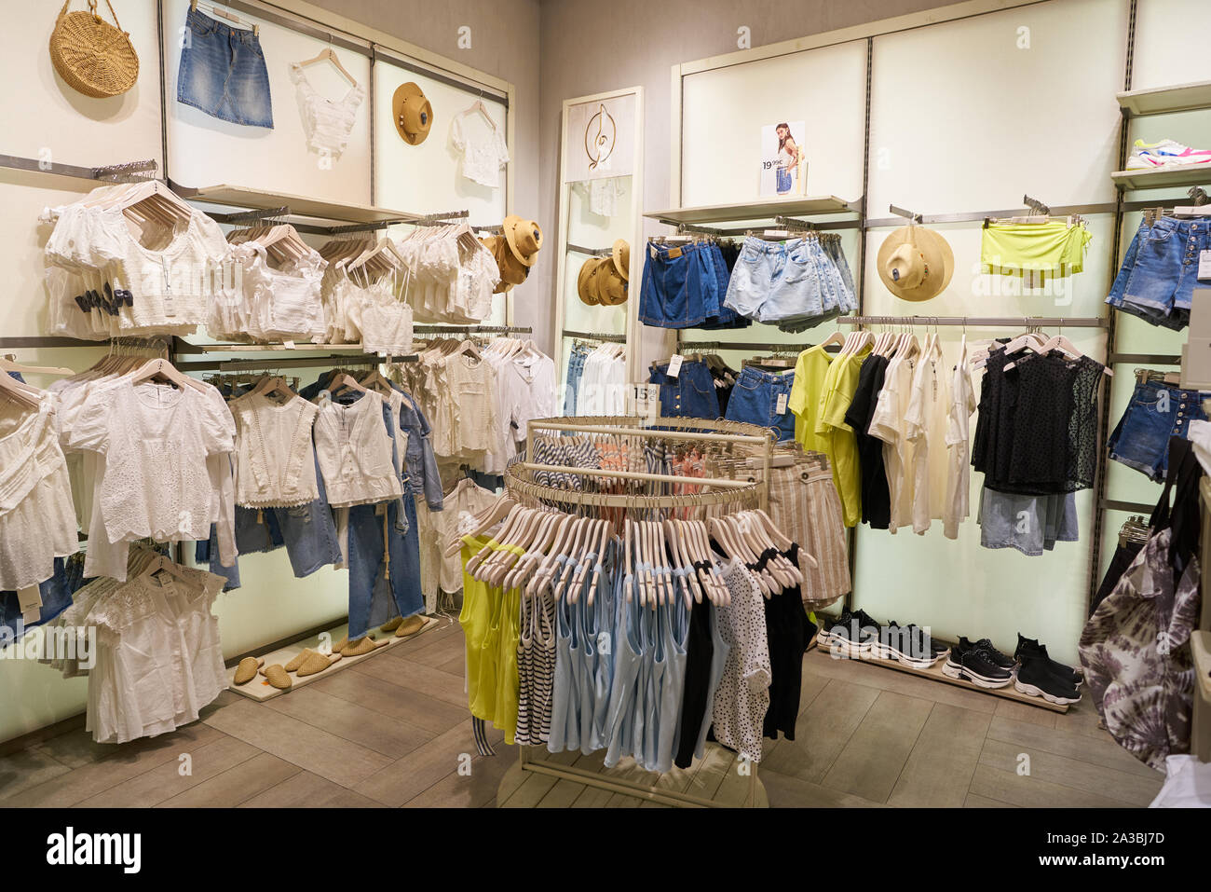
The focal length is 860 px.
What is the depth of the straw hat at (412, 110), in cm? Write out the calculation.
Opposite edges: (406, 82), (418, 145)
Real span across the line of sight ≈ 35.1 cm
Span in pixels = √((418 - 406)² + (145 - 82)²) = 64 px
Distance from the camera = focal length · real span / span in pixels = 860 · 35.1 / 64 = 471.7 cm
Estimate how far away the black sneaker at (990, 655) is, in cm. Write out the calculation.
Opposite edges: (960, 637), (1015, 666)
Real span across the line of sight ≈ 28.9 cm
Span in pixels = √((1015 - 960)² + (666 - 637)²) = 62 px
Distance from the camera = focal length · real span / span in pixels = 860 · 28.9 / 62 = 400.9 cm
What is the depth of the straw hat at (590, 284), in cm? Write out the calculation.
Opposite edges: (590, 258), (588, 305)
Real span across the line of sight ≈ 30.0 cm
Span in pixels = √((590 - 588)² + (305 - 258)²) = 47 px
Distance from the camera = focal length · real span / span in pixels = 860 · 30.0 / 47 = 548.9 cm
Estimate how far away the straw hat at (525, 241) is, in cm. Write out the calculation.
Opposite edges: (508, 215), (532, 266)
Real span across the line of sight ≈ 32.3 cm
Span in pixels = √((532 - 508)² + (266 - 215)²) = 56 px
Distance from the camera = focal length · real span / span in pixels = 860 · 32.3 / 56 = 496.0 cm
